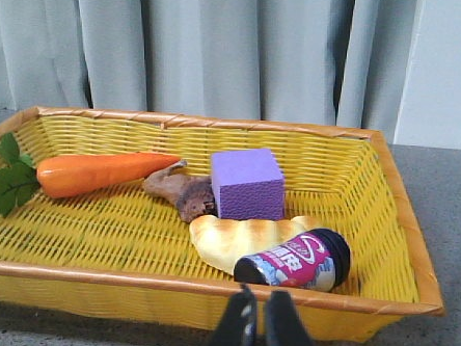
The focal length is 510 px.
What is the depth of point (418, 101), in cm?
68.9
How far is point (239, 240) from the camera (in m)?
0.409
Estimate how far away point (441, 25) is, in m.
0.638
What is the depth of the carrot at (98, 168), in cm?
49.9
